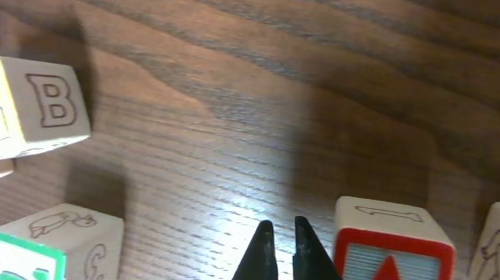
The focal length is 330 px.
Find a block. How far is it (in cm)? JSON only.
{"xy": [394, 254], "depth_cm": 8.3}
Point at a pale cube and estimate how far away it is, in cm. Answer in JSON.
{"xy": [53, 251], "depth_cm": 10.3}
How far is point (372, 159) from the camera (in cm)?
11.2
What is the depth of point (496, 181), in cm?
10.5
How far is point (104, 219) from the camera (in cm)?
12.8
